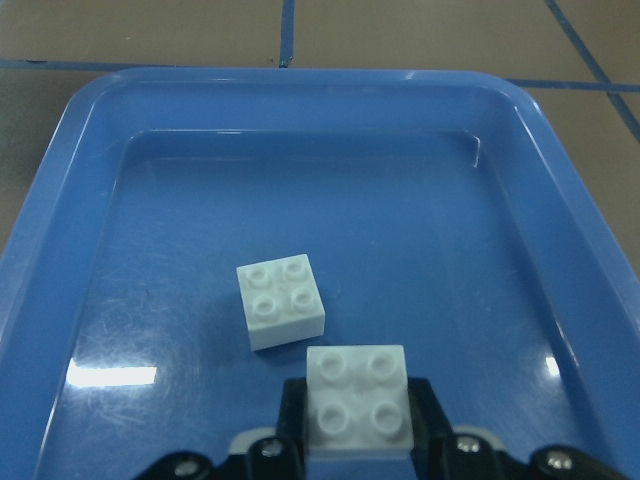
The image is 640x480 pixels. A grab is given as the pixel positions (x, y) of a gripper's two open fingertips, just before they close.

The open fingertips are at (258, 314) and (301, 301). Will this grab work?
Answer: No

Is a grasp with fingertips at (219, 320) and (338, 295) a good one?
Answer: Yes

